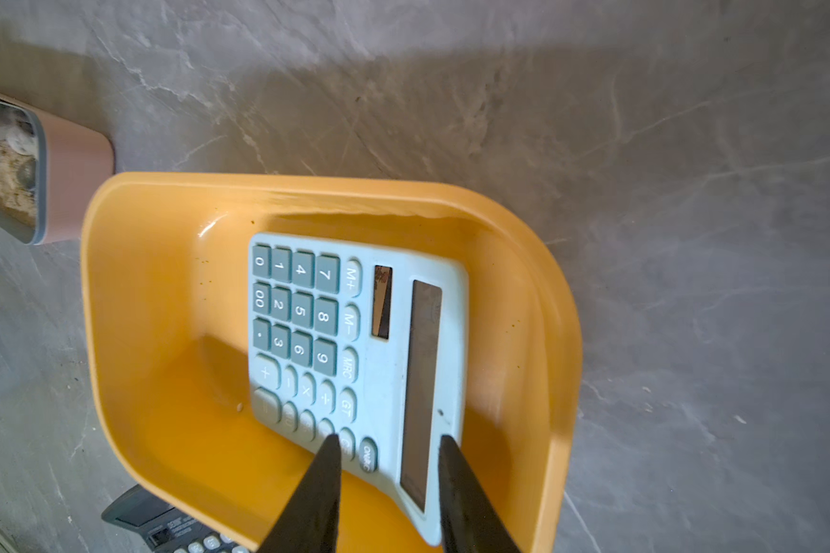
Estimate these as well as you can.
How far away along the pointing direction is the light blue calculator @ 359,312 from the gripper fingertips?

Around 71 millimetres.

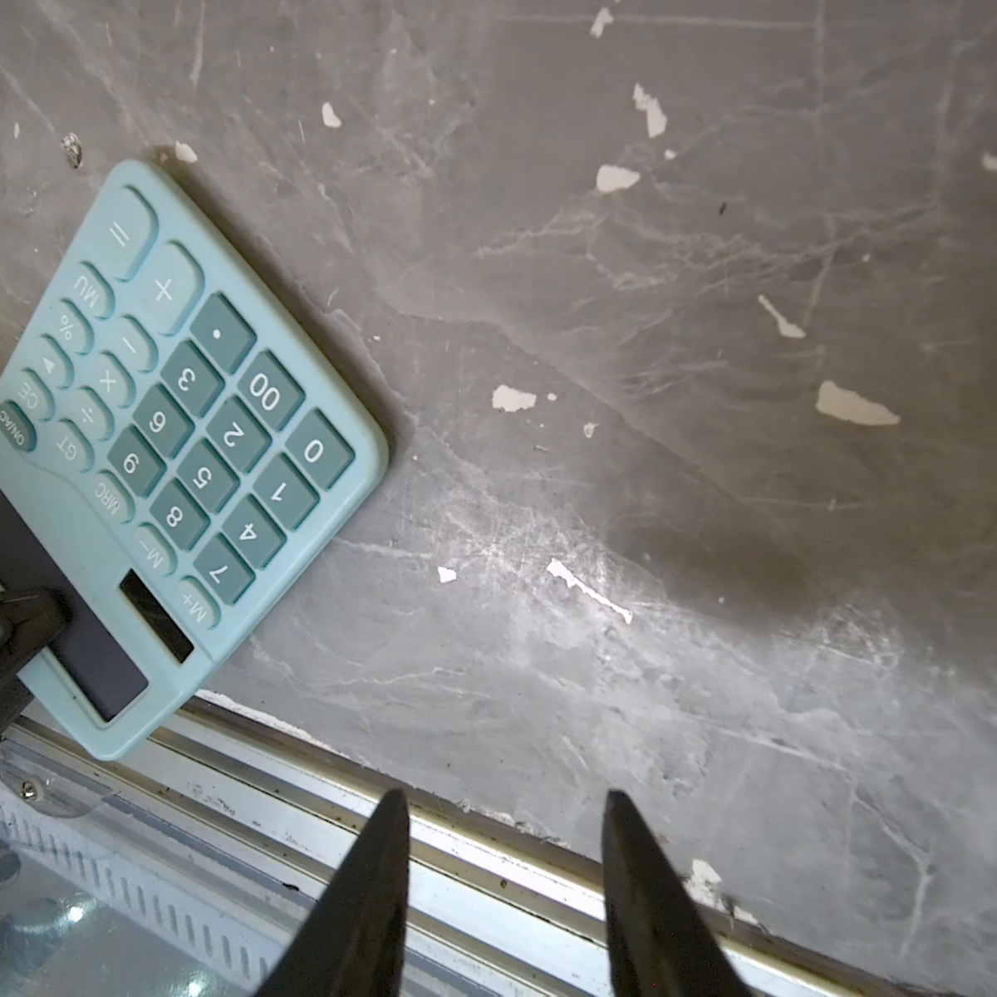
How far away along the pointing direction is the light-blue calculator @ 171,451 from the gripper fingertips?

Around 100 millimetres.

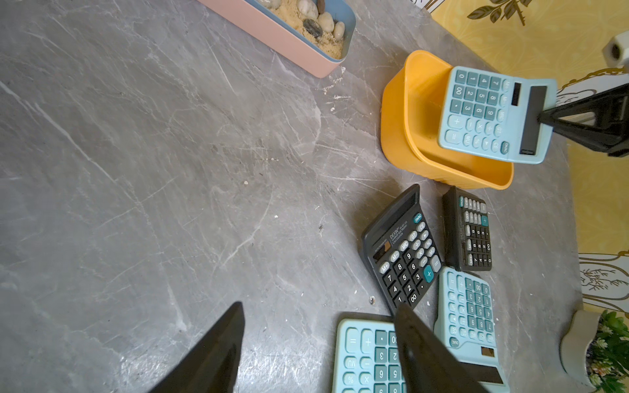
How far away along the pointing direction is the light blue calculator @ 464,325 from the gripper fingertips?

Around 145 millimetres.

